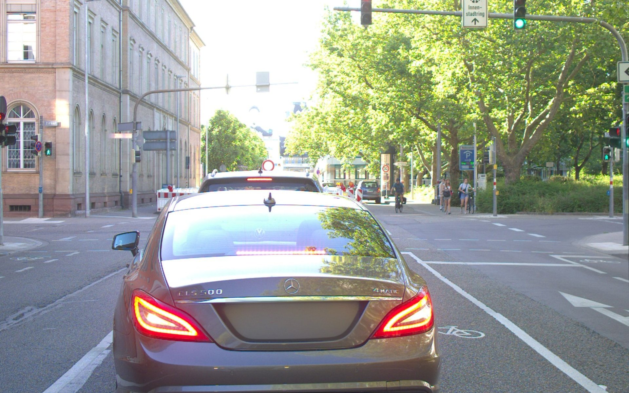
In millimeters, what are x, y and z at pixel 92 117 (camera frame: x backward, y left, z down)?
(-46976, 9220, -3105)

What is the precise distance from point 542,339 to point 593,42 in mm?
43702

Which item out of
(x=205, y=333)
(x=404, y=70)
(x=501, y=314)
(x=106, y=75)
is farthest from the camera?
(x=404, y=70)

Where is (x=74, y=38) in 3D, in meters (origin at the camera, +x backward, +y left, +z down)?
(-44.24, 9.39, -6.04)

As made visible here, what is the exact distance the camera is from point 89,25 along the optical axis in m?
46.8

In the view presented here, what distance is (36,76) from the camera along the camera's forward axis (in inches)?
1744

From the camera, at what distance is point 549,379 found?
867cm

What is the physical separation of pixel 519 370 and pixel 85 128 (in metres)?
39.3

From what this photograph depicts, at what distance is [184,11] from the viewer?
3047 inches

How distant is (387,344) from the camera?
19.0 ft

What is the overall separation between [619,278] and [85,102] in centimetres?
3078

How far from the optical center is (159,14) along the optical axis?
65.9 m

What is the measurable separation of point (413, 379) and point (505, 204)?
44887 millimetres

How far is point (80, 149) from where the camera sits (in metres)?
44.4

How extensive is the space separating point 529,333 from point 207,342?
625 centimetres

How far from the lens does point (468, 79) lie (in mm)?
52593

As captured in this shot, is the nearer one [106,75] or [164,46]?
[106,75]

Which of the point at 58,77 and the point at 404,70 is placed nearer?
the point at 58,77

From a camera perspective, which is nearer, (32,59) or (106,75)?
(32,59)

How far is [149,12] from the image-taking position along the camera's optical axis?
61.0 m

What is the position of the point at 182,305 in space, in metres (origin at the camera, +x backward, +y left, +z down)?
(-5.71, 0.66, 0.57)

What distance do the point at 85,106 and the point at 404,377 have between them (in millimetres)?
41160

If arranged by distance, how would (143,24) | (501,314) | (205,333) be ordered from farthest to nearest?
1. (143,24)
2. (501,314)
3. (205,333)
